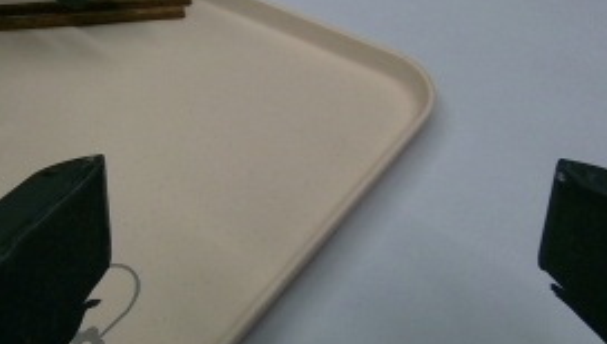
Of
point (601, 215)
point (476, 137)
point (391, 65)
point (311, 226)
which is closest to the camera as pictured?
point (601, 215)

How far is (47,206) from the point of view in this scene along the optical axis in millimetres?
68

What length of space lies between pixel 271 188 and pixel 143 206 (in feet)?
0.17

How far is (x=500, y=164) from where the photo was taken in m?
0.21

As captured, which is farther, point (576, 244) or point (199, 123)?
point (199, 123)

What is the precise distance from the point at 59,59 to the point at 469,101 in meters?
0.22

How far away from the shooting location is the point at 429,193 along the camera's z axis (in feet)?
0.67

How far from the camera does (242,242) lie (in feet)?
0.61

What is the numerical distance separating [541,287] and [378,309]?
58 millimetres

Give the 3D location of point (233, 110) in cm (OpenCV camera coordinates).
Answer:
(-3.4, -3.0, 23.4)

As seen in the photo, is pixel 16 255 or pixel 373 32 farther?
pixel 373 32

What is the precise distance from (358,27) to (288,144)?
10.4 cm

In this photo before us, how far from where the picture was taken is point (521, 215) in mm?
197

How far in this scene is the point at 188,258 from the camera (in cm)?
18.2

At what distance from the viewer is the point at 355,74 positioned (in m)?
0.25

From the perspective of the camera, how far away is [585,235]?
85 millimetres

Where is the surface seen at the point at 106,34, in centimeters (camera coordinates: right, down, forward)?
(-11.7, -8.1, 27.6)

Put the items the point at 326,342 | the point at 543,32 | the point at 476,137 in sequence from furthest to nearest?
1. the point at 543,32
2. the point at 476,137
3. the point at 326,342

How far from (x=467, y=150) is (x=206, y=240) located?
0.12m

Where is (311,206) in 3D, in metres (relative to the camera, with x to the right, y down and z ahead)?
(0.003, 0.014, 0.197)

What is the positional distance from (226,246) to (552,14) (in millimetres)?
241

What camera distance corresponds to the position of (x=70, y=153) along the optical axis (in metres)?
0.22

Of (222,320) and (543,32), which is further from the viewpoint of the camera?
(543,32)
